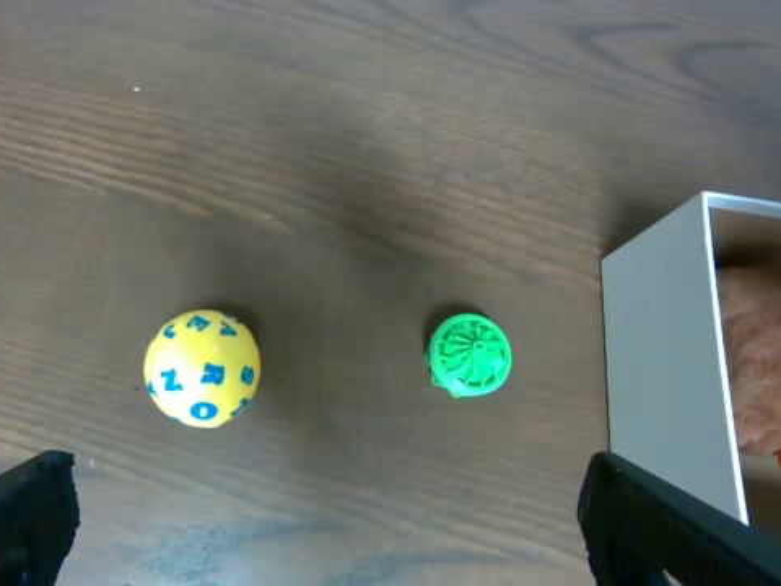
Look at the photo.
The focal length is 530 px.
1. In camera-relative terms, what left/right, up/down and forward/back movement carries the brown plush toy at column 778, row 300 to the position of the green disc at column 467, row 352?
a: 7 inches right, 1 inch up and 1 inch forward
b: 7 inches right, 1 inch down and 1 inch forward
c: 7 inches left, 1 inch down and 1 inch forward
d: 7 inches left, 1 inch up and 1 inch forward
c
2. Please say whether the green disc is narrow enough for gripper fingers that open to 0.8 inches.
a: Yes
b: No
b
